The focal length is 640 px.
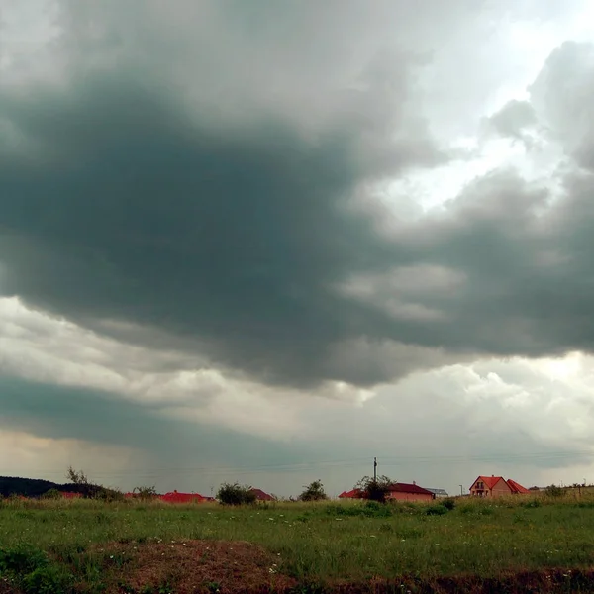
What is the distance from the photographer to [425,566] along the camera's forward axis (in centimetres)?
1491

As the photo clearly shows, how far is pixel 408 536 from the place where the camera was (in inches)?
827

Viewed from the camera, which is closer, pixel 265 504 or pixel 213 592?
pixel 213 592

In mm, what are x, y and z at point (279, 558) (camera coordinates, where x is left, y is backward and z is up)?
(411, -15266, -6209)

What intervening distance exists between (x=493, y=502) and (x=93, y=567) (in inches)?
1324

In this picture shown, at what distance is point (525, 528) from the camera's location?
24016 millimetres

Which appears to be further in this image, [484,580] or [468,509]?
[468,509]

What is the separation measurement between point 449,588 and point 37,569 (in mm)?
8858

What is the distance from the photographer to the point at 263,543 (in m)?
16.8

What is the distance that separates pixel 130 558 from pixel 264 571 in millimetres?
3065

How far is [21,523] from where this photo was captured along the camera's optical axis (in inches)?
915

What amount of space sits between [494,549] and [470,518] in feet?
45.9

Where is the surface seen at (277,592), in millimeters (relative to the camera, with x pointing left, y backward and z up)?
(410, -13664, -6272)

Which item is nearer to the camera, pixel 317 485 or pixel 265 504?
pixel 265 504

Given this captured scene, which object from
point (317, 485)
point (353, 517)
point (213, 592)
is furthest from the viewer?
point (317, 485)

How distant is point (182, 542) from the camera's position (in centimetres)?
1586

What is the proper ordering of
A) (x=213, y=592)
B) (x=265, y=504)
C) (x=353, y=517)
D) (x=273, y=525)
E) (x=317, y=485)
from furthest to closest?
(x=317, y=485) > (x=265, y=504) > (x=353, y=517) > (x=273, y=525) > (x=213, y=592)

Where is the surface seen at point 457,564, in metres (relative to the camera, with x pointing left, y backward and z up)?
(-3.81, -15.23, -6.34)

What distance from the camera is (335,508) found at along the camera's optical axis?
36625mm

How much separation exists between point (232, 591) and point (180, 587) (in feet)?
3.51

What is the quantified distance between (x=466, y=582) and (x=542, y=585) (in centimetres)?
170

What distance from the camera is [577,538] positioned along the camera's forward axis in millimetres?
19766

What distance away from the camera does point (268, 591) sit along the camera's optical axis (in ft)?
44.7
